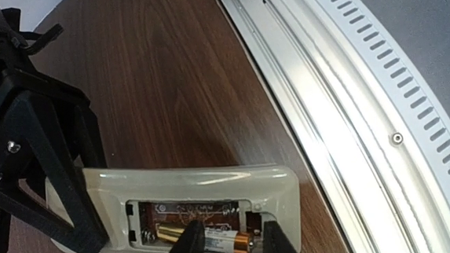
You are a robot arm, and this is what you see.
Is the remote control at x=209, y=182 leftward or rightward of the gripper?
left
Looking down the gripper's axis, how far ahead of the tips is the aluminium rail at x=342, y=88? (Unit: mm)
143mm
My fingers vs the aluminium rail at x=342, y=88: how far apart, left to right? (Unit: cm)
right 9.7cm
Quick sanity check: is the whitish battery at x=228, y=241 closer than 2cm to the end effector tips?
yep
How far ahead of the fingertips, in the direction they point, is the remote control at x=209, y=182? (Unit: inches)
0.7in
